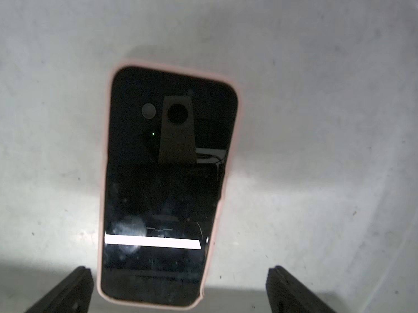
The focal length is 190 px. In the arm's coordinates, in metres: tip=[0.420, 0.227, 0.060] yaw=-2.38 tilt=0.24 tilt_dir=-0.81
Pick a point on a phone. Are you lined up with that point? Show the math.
Phone: at (165, 185)
Spot straight below the gripper: (187, 237)
Gap right in the image ≈ -0.014 m
Gap up in the image ≈ 0.034 m
Image right, in the arm's axes = (cos(yaw), sin(yaw)) = (cos(-2.38), sin(-2.38)) = (-0.724, -0.690)
Image up, in the arm's axes = (-sin(yaw), cos(yaw)) = (0.690, -0.724)
Move = gap right × image right + gap up × image up = -0.014 × (-0.724, -0.690) + 0.034 × (0.690, -0.724) = (0.034, -0.015) m
Target = tip + move = (0.420, 0.227) + (0.034, -0.015) = (0.454, 0.212) m
Length of the move = √(0.034² + (-0.015)²) = 0.037 m
Lined up (within 0.02 m)? 0.037 ≥ 0.02, so no
